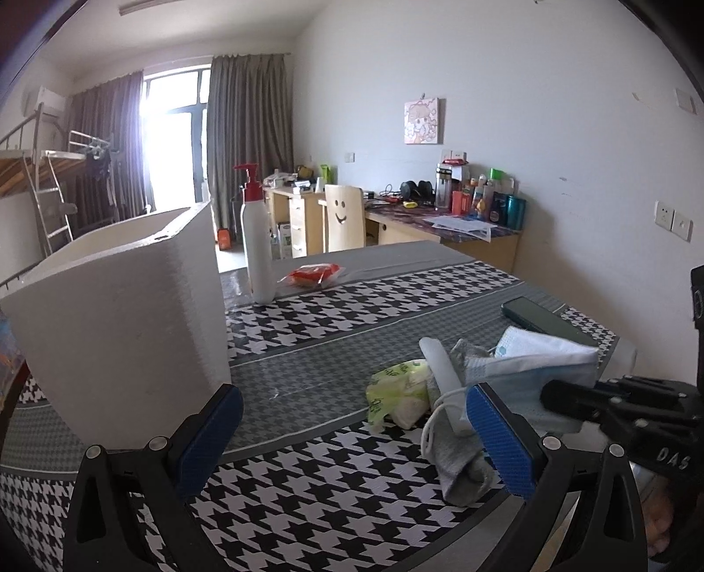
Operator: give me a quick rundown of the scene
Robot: A dark gripper with blue pads is over a table in what looks like a dorm room, with a big white bin on the left and a pile of soft items and packets on the right. Behind it there's a cluttered desk along the wall, a bunk bed on the left and a bright glass door between curtains.
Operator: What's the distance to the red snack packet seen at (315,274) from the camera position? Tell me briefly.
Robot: Maybe 0.426 m.
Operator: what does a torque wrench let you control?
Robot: How tightly a fastener is turned
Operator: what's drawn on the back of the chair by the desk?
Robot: It has a simple smiley face on it.
